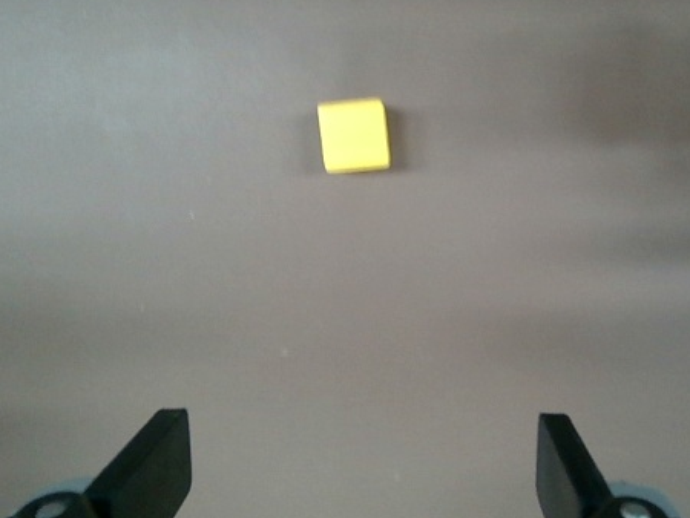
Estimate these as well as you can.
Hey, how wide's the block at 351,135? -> 5.1 cm
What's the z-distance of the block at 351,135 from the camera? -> 45.1 cm
